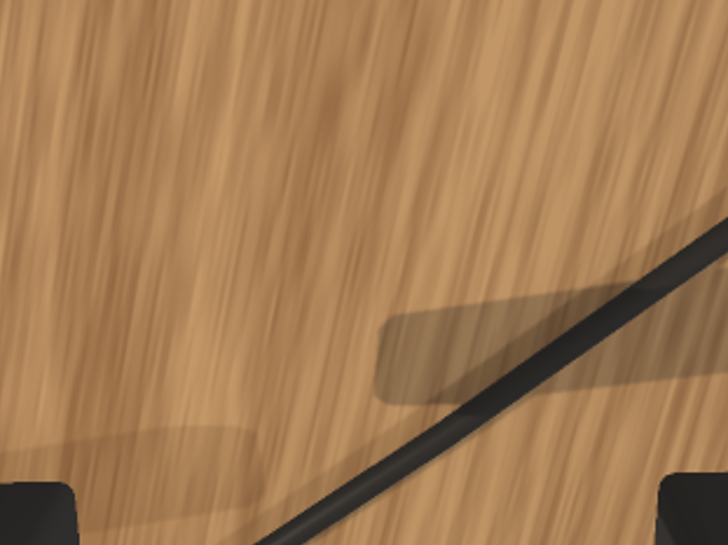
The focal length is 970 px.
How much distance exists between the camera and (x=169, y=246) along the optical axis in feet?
0.390

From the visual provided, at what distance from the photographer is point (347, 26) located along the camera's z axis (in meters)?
0.111

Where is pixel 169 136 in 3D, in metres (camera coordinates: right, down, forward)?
(-0.023, -0.016, 0.115)

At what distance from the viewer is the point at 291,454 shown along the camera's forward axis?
127 mm

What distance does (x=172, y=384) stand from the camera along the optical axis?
124 millimetres

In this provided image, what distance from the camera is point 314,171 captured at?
0.380ft

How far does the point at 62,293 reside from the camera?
12.1 centimetres

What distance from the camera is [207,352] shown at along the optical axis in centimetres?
12.3

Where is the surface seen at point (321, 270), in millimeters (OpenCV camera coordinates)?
(-5, 0, 120)

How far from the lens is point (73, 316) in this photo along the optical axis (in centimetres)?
12.2

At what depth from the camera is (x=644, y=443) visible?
12.6 cm

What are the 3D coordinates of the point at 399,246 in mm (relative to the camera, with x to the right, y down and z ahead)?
(4, -3, 119)
